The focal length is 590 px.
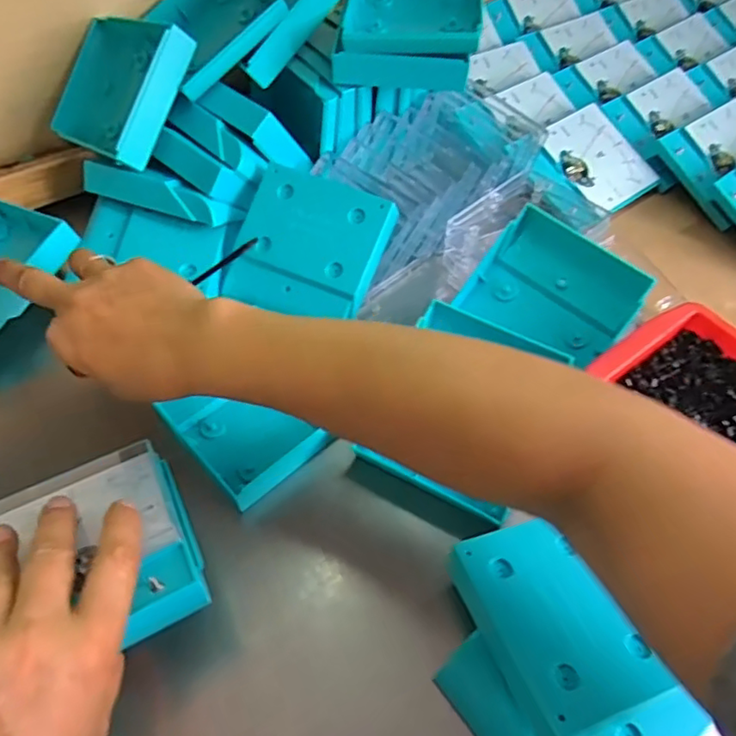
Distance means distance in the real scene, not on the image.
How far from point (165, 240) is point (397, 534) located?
27.3 cm

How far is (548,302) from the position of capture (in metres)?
0.408

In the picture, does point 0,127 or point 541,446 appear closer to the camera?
point 541,446

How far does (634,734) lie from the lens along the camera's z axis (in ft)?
0.934

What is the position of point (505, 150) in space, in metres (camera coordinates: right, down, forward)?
(0.111, -0.177, 0.482)

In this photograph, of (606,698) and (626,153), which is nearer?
(606,698)

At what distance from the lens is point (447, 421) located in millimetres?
249

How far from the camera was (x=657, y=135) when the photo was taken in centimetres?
53.9

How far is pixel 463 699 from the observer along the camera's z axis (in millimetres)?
310

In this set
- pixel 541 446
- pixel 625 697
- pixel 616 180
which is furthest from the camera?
pixel 616 180

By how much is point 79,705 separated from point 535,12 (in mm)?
702

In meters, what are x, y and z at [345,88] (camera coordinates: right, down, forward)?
(-0.017, -0.214, 0.454)

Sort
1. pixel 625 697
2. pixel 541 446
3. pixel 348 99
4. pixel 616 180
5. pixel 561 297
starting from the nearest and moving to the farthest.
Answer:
pixel 541 446
pixel 625 697
pixel 561 297
pixel 348 99
pixel 616 180

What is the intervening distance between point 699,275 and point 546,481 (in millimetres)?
341

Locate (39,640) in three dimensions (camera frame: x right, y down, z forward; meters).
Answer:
(-0.129, 0.107, 0.233)

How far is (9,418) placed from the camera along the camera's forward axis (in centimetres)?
42.4

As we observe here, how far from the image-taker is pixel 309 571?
0.357m

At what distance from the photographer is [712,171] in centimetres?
51.3

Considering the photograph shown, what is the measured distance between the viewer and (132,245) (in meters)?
0.444

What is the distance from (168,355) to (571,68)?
493mm

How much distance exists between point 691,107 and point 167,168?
47.7 cm

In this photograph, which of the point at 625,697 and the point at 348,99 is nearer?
the point at 625,697

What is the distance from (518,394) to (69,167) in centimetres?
43.8
